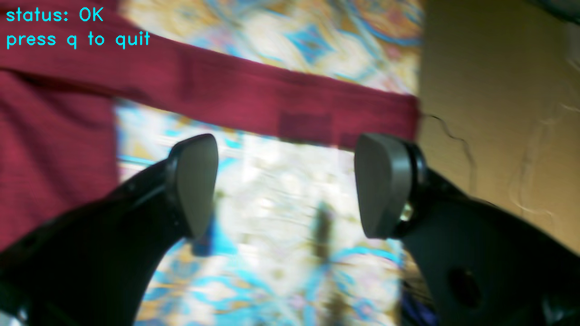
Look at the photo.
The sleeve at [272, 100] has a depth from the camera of 6.9in.
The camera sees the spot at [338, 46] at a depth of 7.4in.
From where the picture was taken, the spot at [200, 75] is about 6.6in away.
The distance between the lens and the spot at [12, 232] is 5.9in.
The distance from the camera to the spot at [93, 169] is 6.2in.
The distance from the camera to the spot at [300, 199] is 7.0in.
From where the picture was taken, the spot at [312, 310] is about 7.0in away.
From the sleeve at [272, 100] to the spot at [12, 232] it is 7.2in.
